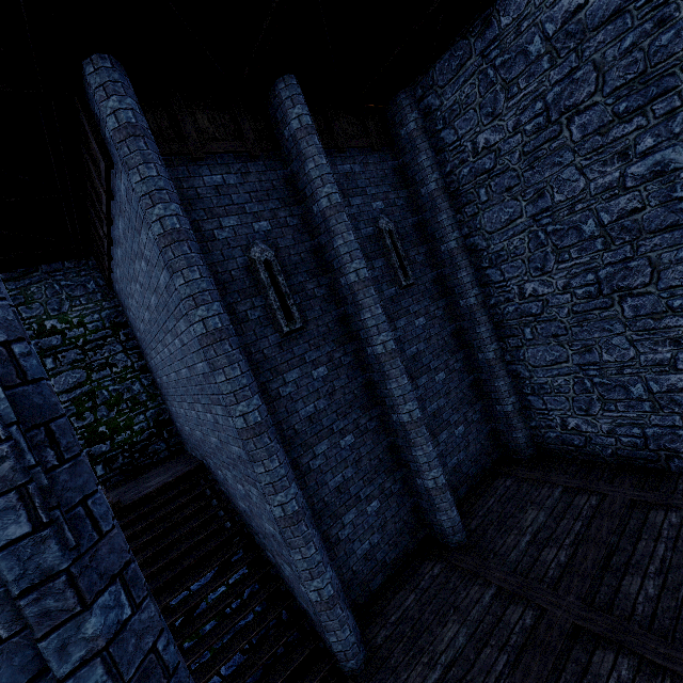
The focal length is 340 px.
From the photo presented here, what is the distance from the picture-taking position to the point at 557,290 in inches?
291

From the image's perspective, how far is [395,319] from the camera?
8047mm

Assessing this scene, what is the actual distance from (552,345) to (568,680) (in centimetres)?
585

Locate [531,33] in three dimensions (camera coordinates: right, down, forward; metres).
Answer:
(3.47, -5.61, 6.22)

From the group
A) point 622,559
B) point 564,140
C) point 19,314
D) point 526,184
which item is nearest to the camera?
point 622,559

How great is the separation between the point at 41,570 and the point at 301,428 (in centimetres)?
511

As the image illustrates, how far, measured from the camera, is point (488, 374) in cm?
905

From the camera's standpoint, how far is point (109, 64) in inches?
181

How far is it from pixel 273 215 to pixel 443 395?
5803mm

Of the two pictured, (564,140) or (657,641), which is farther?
(564,140)

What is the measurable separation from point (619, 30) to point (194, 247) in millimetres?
7449

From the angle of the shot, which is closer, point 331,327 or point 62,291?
point 331,327

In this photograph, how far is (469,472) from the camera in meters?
8.77

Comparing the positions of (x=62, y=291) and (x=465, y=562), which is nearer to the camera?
(x=465, y=562)

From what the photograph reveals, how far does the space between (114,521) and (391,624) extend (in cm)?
630

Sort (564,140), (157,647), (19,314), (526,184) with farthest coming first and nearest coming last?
1. (19,314)
2. (526,184)
3. (564,140)
4. (157,647)

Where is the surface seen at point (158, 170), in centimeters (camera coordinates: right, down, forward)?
(-256, -239, 477)

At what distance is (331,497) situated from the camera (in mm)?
6512

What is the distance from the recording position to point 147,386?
37.2ft

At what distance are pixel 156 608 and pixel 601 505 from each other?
8.16 metres

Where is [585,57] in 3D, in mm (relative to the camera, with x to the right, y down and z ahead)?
(4142, -4831, 5801)

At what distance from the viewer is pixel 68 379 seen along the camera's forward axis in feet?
33.6

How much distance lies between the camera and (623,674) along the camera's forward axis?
4.26 m
